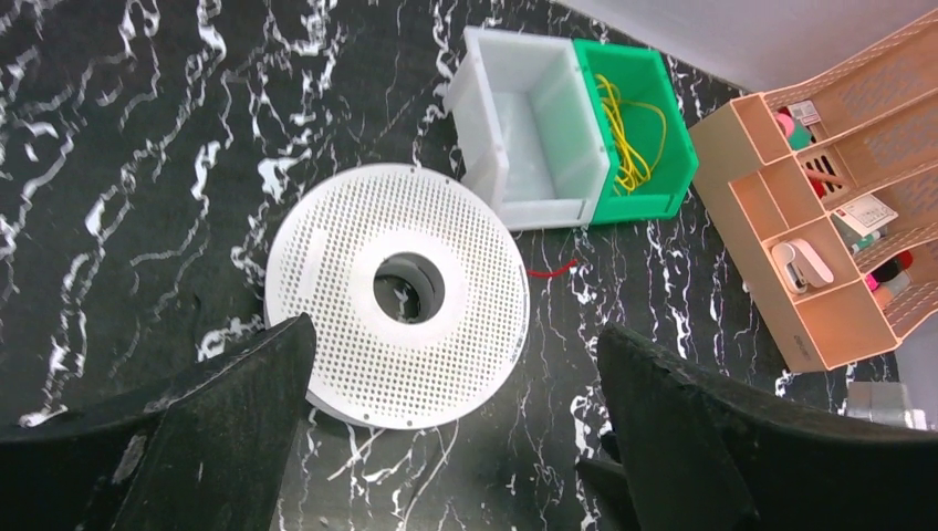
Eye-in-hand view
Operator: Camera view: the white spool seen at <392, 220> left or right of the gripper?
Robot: left
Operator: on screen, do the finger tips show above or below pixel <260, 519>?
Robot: above
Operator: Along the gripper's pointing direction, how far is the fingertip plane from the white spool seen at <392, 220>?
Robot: 7.0 inches
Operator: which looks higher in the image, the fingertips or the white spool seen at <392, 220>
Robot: the white spool seen at <392, 220>
